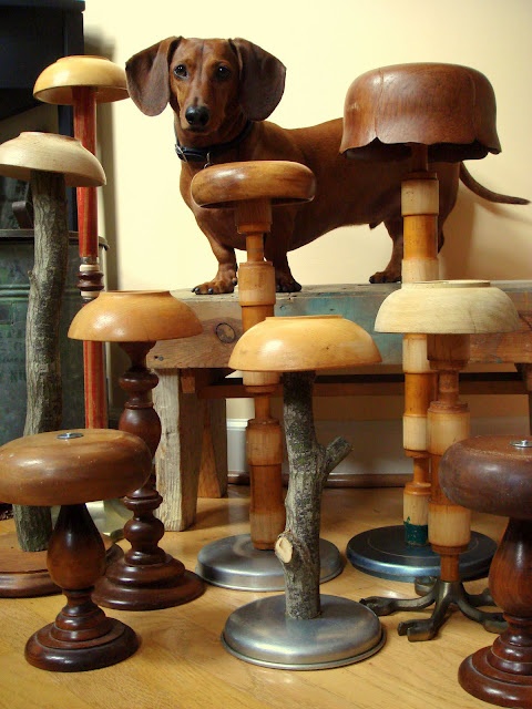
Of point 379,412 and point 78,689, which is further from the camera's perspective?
point 379,412

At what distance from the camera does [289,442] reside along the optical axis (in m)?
1.24

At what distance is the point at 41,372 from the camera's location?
1553mm

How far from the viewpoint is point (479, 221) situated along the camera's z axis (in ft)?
7.30

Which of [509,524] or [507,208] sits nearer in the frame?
[509,524]

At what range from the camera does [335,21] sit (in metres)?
2.19

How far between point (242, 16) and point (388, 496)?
1226 mm

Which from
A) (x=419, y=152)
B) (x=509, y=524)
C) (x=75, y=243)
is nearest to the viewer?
(x=509, y=524)

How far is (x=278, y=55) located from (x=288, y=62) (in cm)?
3

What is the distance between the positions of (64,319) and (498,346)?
1032mm

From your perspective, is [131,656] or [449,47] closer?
[131,656]

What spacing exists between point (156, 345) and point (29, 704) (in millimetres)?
774

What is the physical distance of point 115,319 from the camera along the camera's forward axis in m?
1.30

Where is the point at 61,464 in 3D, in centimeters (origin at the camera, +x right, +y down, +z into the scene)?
(-25, 14, 111)

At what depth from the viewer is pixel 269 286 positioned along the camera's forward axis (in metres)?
1.45

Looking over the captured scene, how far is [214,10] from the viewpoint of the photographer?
223 cm

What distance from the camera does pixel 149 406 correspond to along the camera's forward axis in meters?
1.45

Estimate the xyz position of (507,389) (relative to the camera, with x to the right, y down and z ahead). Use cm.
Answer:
(50, 7, 186)

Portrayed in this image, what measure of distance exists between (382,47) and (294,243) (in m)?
0.62

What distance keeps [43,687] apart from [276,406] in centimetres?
126

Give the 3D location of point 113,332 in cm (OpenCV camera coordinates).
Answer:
(-22, -3, 129)

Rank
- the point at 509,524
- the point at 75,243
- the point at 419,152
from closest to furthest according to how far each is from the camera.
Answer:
the point at 509,524 → the point at 419,152 → the point at 75,243

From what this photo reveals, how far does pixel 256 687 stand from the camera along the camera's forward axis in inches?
44.9
